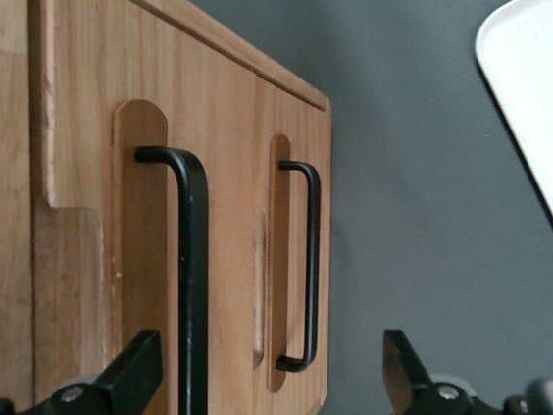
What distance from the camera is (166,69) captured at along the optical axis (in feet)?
0.614

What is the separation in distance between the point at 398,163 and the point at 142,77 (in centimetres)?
27.7

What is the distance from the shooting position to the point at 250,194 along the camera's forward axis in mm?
261

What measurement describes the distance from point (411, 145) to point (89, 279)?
1.039 feet

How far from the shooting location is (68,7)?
0.142 m

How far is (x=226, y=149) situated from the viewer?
0.233m

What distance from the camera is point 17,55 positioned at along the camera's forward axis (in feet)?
0.425

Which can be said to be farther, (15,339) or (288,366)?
(288,366)

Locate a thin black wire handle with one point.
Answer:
(193, 294)

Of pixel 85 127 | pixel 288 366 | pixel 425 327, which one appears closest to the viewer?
pixel 85 127

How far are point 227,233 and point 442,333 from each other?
0.854 ft

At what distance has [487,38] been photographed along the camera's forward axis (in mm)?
336

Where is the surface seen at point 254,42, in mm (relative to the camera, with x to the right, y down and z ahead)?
(-26, -195, 446)

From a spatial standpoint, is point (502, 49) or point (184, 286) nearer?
point (184, 286)

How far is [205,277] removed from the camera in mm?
167

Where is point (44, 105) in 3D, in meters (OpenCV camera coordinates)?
(-0.082, -0.036, 0.136)

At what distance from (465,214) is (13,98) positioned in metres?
0.353

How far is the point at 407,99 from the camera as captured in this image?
0.372m
